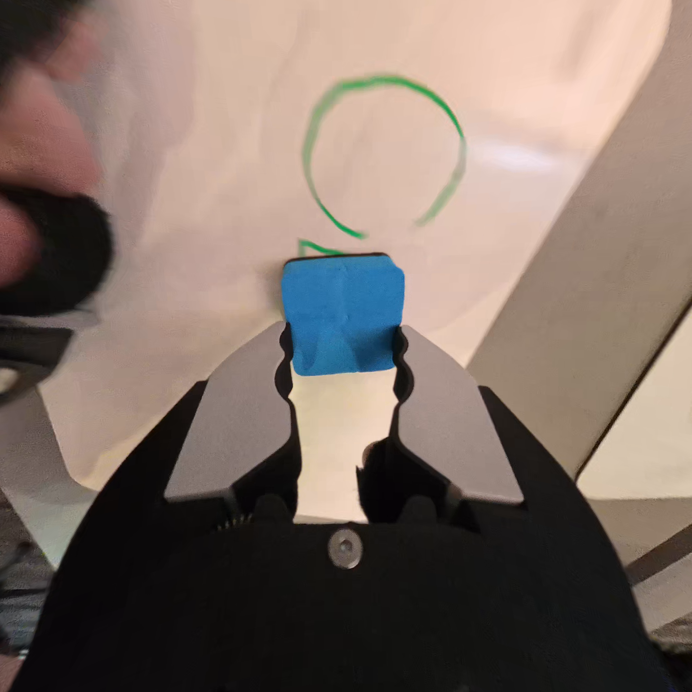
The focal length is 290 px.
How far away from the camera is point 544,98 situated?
0.344 feet

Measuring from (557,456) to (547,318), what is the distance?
12.1 centimetres

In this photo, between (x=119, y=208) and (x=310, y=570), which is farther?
(x=119, y=208)

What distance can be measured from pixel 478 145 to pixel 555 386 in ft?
0.467

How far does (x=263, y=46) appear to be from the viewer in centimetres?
9.5

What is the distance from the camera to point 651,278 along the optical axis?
142 mm

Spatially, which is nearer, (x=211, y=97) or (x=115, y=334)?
(x=211, y=97)

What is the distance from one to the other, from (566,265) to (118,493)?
7.22 inches

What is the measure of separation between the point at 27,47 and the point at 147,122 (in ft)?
0.245

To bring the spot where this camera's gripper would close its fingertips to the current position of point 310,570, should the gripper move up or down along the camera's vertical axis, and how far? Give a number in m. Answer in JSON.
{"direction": "down", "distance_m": 0.044}

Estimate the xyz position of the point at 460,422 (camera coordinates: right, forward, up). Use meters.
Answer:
(0.031, 0.079, -0.021)

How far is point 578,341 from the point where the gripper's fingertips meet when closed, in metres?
0.130

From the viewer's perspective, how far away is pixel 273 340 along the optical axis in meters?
0.112

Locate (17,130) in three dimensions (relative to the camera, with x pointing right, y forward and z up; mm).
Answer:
(-58, 51, 38)

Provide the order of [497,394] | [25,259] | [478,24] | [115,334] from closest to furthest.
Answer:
[25,259], [478,24], [115,334], [497,394]

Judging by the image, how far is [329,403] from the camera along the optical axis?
17.6 centimetres

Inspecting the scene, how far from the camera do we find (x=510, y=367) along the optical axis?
0.168m

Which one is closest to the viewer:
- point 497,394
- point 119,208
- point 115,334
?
point 119,208

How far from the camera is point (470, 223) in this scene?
126 mm

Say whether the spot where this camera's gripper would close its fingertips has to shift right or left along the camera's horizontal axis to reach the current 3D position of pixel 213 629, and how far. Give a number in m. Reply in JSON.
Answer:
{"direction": "left", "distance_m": 0.018}

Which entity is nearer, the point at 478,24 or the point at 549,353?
the point at 478,24

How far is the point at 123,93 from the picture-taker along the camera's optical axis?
100 millimetres

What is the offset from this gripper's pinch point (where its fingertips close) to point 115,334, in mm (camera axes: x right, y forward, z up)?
(-116, 3, -2)

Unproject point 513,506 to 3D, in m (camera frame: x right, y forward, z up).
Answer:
(0.035, 0.061, -0.033)

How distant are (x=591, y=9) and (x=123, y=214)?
181mm

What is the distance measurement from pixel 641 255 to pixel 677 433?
0.477 ft

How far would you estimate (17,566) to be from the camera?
5.716ft
